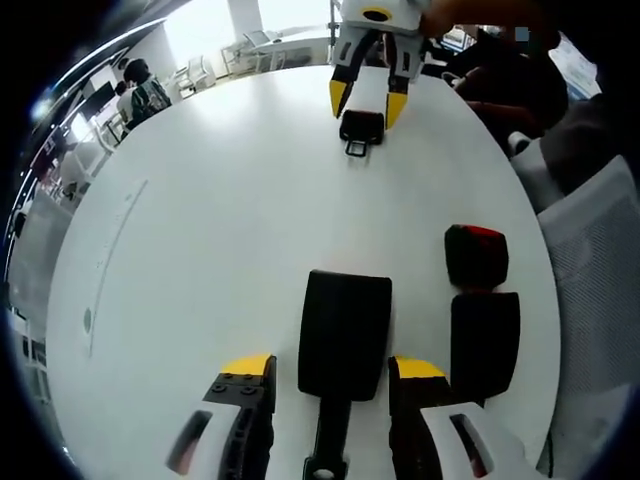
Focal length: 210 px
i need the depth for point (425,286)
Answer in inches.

6 inches

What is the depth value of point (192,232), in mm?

177 millimetres

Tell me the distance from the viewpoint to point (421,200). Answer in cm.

18 centimetres

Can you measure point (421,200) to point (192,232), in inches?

9 inches

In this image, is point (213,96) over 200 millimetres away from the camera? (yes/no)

Yes

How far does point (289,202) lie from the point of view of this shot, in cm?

18 centimetres

